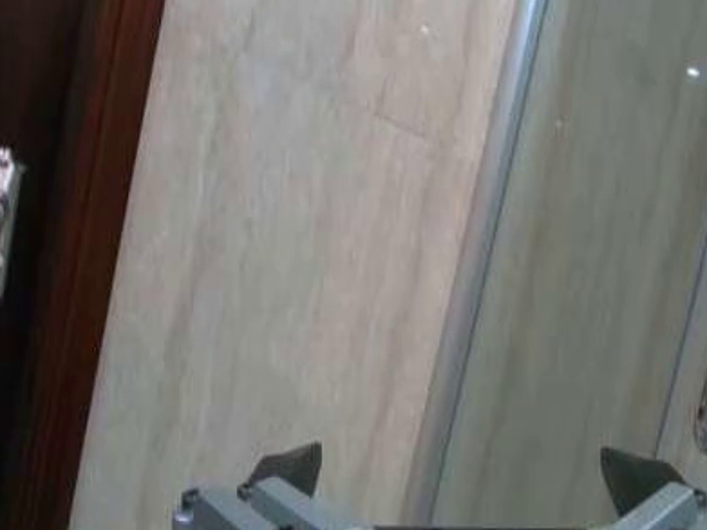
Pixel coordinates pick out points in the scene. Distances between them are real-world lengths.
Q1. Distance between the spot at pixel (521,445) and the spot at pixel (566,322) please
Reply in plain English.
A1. 14.5 centimeters or so.

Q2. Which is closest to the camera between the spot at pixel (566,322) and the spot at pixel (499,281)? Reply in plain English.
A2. The spot at pixel (566,322) is closest.

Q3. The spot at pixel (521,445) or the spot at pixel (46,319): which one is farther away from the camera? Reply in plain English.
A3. The spot at pixel (521,445) lies farther out.

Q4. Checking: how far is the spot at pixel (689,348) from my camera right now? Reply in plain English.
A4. Approximately 61.6 centimeters.

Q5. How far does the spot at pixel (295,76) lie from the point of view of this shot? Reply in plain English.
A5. About 77.5 centimeters from the camera.

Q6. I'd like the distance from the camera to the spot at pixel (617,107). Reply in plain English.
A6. Maybe 76.1 centimeters.

